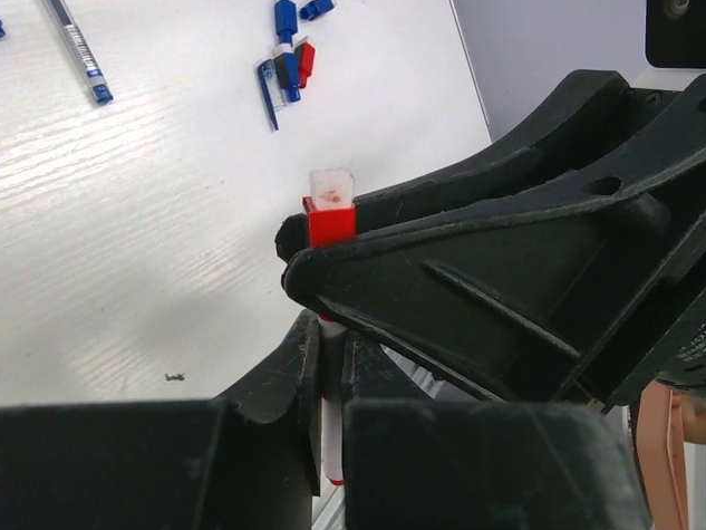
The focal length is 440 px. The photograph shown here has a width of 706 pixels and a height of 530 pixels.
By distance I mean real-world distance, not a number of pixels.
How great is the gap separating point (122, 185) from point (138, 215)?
0.059 feet

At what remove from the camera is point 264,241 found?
307mm

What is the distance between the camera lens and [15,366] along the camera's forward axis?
0.196m

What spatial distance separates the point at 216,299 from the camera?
27.5 centimetres

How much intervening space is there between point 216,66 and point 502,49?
47.4 cm

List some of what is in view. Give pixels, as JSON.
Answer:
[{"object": "white pen barrel", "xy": [328, 439]}]

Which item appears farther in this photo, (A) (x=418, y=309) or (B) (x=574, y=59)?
(B) (x=574, y=59)

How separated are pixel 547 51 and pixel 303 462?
662 millimetres

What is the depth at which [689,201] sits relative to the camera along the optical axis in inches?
4.00

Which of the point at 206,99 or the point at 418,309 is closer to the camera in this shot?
the point at 418,309

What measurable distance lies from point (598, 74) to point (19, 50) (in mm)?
250

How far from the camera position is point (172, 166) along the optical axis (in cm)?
26.0

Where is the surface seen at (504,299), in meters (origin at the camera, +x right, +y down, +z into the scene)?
(0.040, 0.009, 0.115)

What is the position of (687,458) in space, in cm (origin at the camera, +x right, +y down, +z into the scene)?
(55.1, 31.8, 70.5)

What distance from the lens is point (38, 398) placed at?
0.660 ft

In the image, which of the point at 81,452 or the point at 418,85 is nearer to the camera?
the point at 81,452

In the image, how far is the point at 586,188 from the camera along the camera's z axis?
4.24 inches

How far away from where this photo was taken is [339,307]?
4.24 inches
